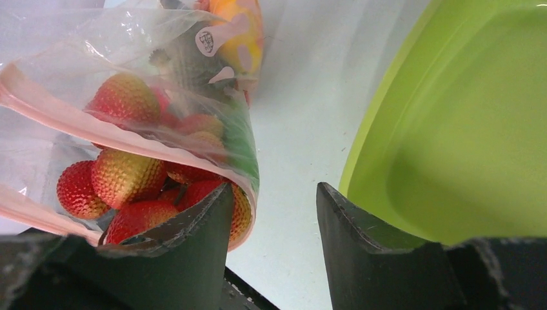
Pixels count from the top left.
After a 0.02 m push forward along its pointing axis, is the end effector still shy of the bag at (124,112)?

Yes

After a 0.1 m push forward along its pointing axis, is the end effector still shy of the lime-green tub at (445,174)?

No

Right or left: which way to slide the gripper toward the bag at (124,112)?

left

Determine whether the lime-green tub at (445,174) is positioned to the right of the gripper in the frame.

Yes

